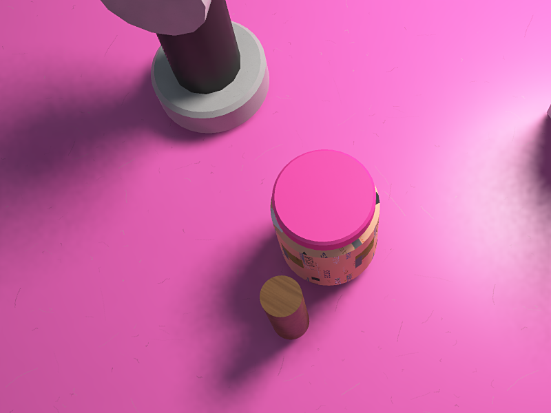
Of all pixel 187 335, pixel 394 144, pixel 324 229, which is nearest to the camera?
pixel 324 229

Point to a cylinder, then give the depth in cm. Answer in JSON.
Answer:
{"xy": [285, 306], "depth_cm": 47.9}

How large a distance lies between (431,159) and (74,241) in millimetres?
313

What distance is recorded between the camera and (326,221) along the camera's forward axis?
1.567ft

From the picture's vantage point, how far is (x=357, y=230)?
47.4 cm

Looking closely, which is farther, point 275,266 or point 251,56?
point 251,56

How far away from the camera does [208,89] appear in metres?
0.595

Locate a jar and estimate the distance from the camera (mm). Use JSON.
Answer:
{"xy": [326, 216], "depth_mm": 479}

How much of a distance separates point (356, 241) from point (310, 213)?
1.51 inches

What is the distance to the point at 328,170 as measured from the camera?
1.614 ft

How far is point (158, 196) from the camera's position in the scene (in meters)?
0.608

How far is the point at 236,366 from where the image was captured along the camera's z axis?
0.546 m

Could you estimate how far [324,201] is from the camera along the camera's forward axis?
0.484 metres

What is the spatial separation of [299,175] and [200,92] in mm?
154

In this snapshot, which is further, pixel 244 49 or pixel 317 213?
pixel 244 49

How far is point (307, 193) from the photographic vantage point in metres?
0.487

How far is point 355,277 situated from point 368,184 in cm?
10.0

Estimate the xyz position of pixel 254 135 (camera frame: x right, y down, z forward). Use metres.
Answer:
(-0.019, -0.063, 0.620)

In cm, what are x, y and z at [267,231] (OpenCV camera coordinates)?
(-0.7, 2.1, 58.5)
